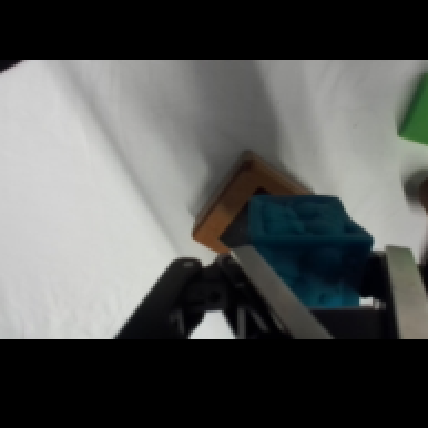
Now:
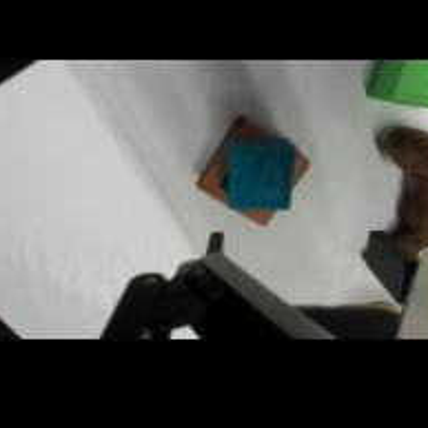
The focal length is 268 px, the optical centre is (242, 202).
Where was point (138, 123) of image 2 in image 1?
[123, 155]
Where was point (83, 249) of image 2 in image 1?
[53, 295]
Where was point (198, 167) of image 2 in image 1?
[194, 210]
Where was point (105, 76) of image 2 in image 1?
[82, 99]
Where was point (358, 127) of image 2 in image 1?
[384, 170]
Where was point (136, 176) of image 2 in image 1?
[119, 216]
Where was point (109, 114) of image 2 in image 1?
[87, 143]
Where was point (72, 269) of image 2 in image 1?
[39, 317]
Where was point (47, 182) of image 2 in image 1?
[9, 220]
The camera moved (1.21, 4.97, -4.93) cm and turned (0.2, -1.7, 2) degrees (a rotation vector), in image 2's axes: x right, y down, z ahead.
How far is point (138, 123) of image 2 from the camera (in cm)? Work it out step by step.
In image 1: (123, 155)
Lens distortion: small
Without the rotation = (123, 155) rotated by (-0.2, 1.7, -2) degrees = (131, 161)
Disparity in y = 161 − 123 = 38 px
Pixels from centre = 161 − 202 = -41 px
Depth = (focal length × move down − pixels from centre × move ahead) / disparity = (268 × 4.97 − (-41) × (-4.93)) / 38 = (1331.96 − 202.13) / 38 = 1129.83 / 38 = 29.7 cm
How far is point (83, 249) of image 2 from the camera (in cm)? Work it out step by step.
In image 1: (53, 295)
Lens distortion: small
Without the rotation = (53, 295) rotated by (-0.2, 1.7, -2) degrees = (68, 300)
Disparity in y = 300 − 249 = 51 px
Pixels from centre = 300 − 202 = 98 px
Depth = (focal length × move down − pixels from centre × move ahead) / disparity = (268 × 4.97 − 98 × (-4.93)) / 51 = (1331.96 − (-483.14)) / 51 = 1815.1 / 51 = 35.6 cm
